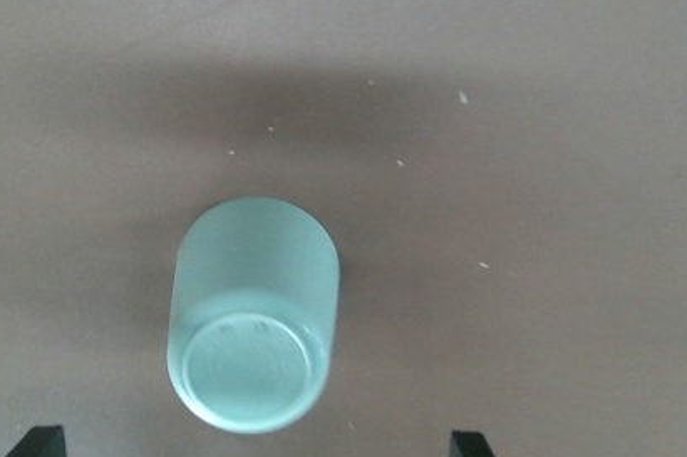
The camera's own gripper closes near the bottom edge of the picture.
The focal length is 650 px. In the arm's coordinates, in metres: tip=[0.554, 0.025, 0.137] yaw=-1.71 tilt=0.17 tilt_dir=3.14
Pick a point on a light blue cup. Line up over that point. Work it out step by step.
Light blue cup: pixel (253, 315)
Spot straight below the gripper: (269, 339)
Gap right in the image ≈ -0.005 m
Gap up in the image ≈ 0.009 m
Image right, in the arm's axes = (cos(yaw), sin(yaw)) = (cos(-1.71), sin(-1.71)) = (-0.139, -0.990)
Image up, in the arm's axes = (-sin(yaw), cos(yaw)) = (0.990, -0.139)
Move = gap right × image right + gap up × image up = -0.005 × (-0.139, -0.990) + 0.009 × (0.990, -0.139) = (0.010, 0.004) m
Goal = tip + move = (0.554, 0.025) + (0.010, 0.004) = (0.564, 0.029) m
Length of the move = √(0.010² + 0.004²) = 0.011 m
Lined up already (within 0.02 m)? 0.011 < 0.02, so yes
